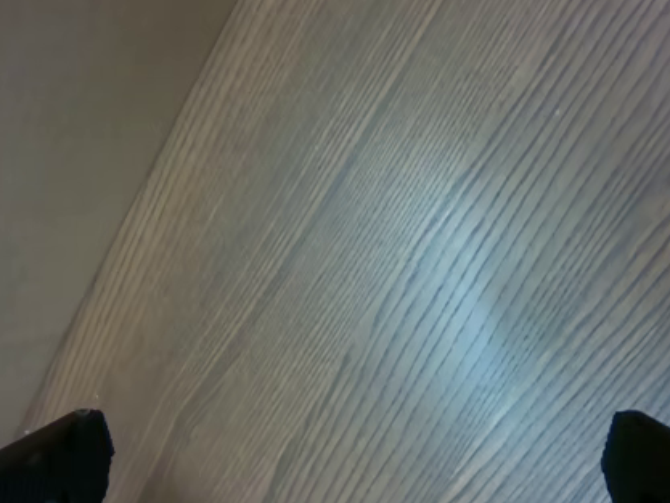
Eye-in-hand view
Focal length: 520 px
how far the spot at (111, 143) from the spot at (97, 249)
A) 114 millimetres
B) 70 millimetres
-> A
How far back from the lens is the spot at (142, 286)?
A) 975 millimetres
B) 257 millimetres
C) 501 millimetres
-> C
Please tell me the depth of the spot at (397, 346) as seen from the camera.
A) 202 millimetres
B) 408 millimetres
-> B
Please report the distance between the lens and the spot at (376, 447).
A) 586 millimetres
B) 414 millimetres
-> B
